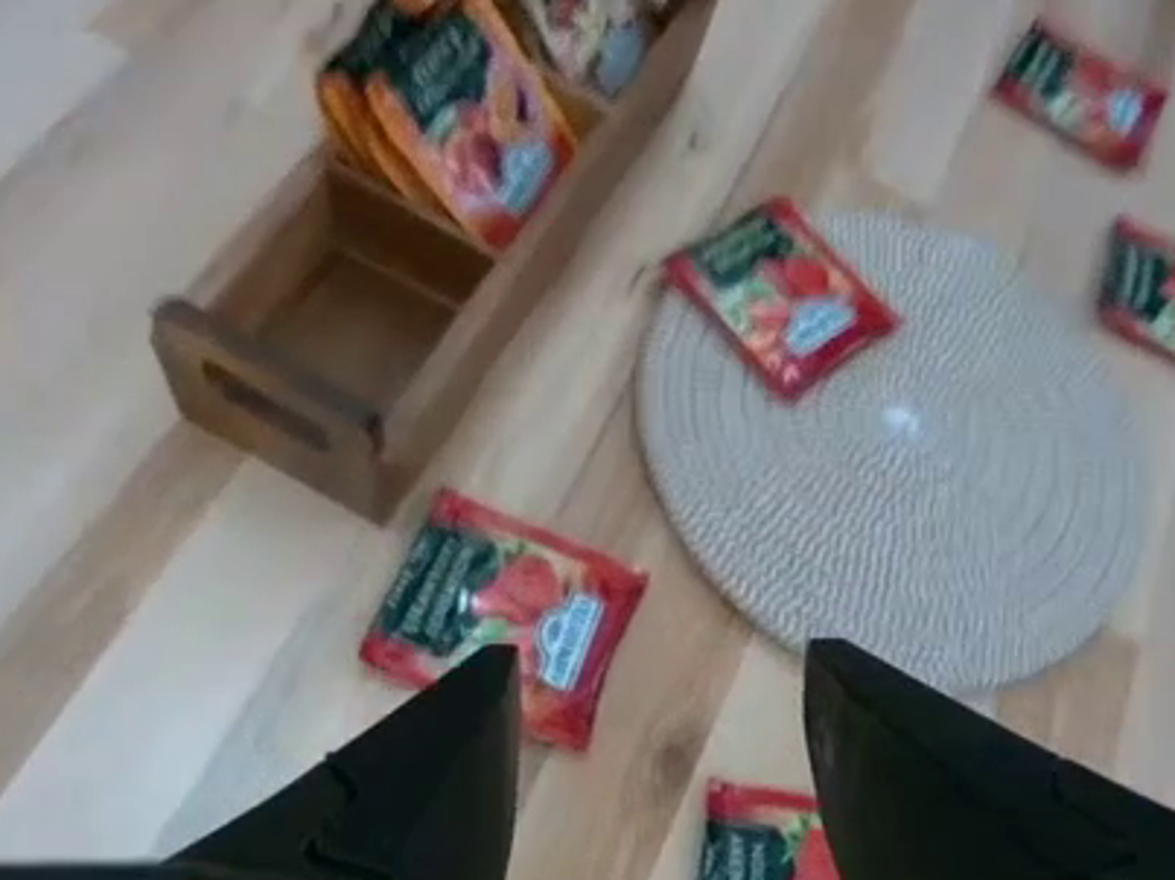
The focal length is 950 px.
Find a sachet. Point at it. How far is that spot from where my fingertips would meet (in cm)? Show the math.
Where the fingertips would meet: at (670, 690), depth ≈ 11.0 cm
Sachet: at (508, 610), depth ≈ 30.0 cm
Ahead = object depth - fingertip depth = 30.0 - 11.0 = 19.0 cm
Right of the fingertips ≈ -3.4 cm
Down from the fingertips ≈ 0.8 cm
Straight-line distance = √(ahead² + right² + down²) = √(19.0² + (-3.4)² + 0.8²) = 19.3 cm
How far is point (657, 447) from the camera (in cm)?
33.0
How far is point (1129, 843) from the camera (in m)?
0.061
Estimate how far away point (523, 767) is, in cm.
28.8
